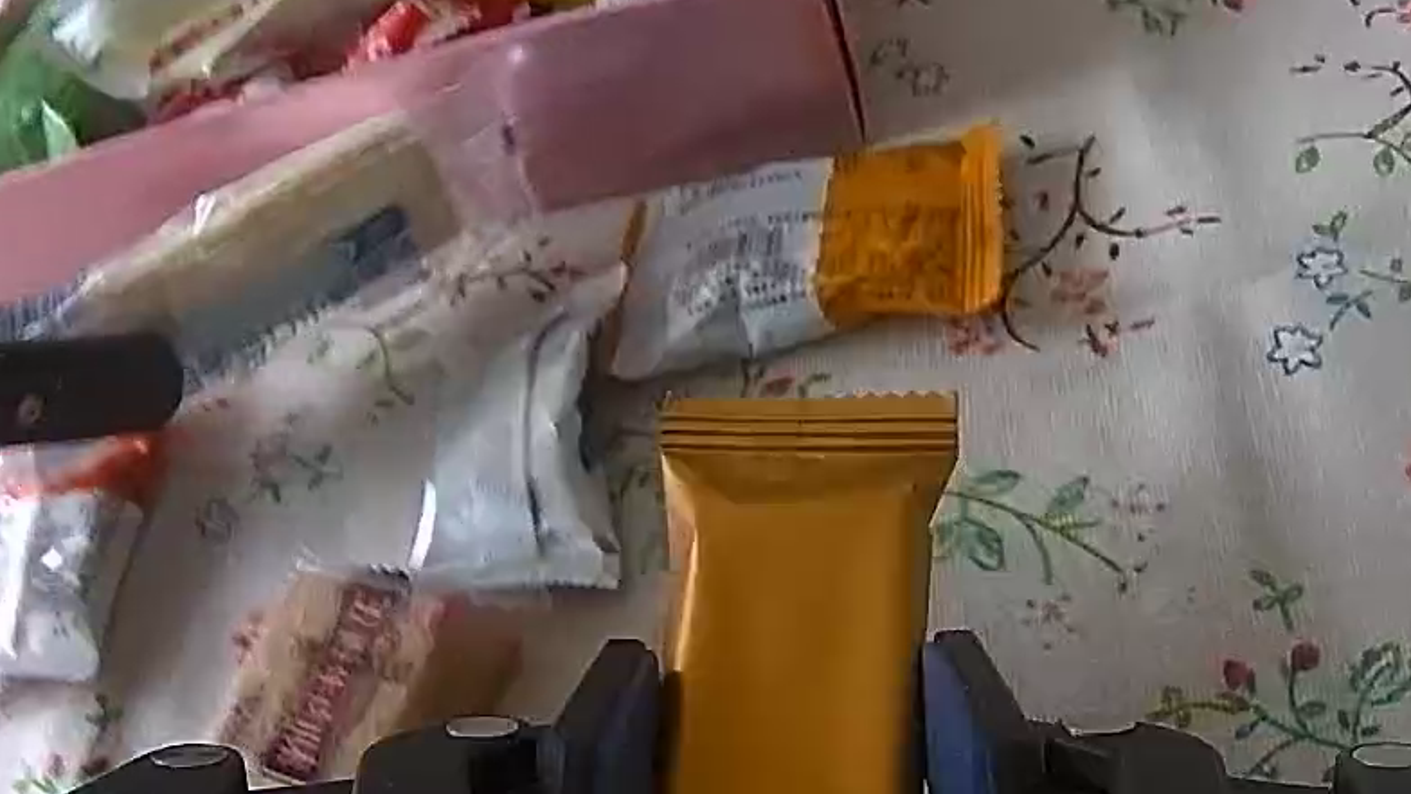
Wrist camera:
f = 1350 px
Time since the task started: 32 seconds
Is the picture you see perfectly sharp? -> No, it looks rather soft and blurry in places.
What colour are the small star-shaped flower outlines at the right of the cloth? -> They are blue.
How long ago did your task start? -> It started 32 seconds ago.
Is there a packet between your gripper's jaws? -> Yes, there is.
